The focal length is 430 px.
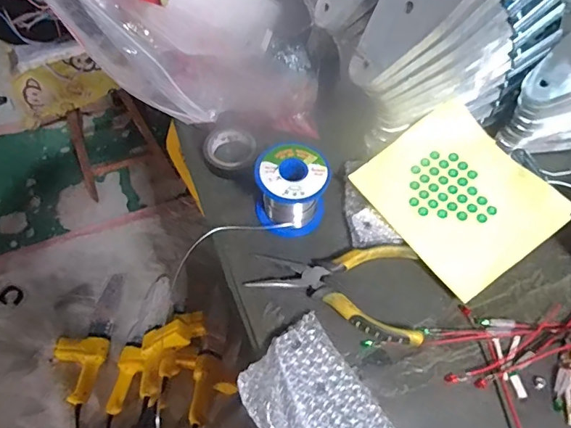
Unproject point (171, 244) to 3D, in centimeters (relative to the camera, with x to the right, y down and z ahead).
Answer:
(-35.0, 9.5, 130.5)

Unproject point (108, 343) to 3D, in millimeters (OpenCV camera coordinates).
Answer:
(-459, 336, 1099)

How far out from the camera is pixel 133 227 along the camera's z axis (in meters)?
1.31

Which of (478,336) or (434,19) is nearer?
(434,19)

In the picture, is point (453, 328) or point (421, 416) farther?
point (453, 328)

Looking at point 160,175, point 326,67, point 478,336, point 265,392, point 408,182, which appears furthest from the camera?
point 160,175

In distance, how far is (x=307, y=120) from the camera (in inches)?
18.50

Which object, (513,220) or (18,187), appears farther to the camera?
(18,187)

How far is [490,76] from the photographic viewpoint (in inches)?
15.78

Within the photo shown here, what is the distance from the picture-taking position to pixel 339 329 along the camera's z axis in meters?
0.37

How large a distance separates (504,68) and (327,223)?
213 mm

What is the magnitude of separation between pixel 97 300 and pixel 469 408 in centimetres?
104.9

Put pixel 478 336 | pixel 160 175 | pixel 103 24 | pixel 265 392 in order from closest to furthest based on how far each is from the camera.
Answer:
pixel 103 24 < pixel 265 392 < pixel 478 336 < pixel 160 175

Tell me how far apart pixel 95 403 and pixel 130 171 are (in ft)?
2.20

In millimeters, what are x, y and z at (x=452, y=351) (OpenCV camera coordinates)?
(137, 113, 360)

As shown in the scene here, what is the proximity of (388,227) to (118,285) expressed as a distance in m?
0.98

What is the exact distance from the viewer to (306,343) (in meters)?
0.35

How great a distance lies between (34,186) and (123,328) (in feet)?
2.08

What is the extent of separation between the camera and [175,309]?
3.561 feet

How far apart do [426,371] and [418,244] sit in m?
0.11

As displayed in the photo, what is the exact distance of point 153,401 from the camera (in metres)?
0.91

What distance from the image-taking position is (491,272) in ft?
1.25

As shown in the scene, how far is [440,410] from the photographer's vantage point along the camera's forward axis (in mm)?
338
